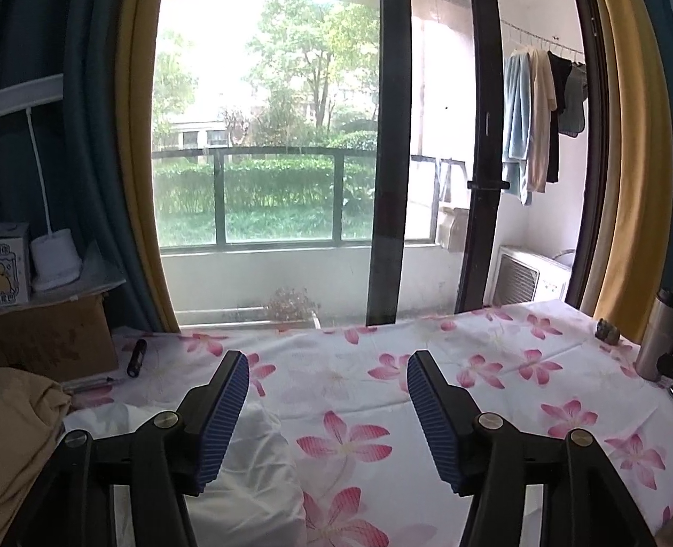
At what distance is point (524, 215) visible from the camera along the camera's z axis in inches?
90.85

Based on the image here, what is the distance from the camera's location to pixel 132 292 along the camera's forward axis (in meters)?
0.481

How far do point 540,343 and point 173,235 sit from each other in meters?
0.800

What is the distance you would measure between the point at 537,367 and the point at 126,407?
62.5 cm

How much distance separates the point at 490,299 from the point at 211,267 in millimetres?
2416

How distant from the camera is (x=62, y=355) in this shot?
1.151 feet

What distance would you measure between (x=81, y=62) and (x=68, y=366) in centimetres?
45.3

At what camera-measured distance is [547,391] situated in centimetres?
43.0

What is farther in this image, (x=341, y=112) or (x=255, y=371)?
(x=341, y=112)

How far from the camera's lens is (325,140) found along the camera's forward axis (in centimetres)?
64.9

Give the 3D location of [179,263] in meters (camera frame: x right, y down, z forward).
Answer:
(-0.341, -0.021, 0.659)

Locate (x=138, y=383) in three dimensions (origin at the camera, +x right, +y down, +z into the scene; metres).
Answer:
(-0.295, 0.165, 0.407)

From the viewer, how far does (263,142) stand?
62.1 centimetres

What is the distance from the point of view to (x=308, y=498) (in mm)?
281

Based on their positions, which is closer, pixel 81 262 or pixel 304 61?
pixel 81 262

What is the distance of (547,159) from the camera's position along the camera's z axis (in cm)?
128.2

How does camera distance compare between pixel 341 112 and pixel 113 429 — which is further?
pixel 341 112

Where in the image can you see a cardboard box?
(39, 337)
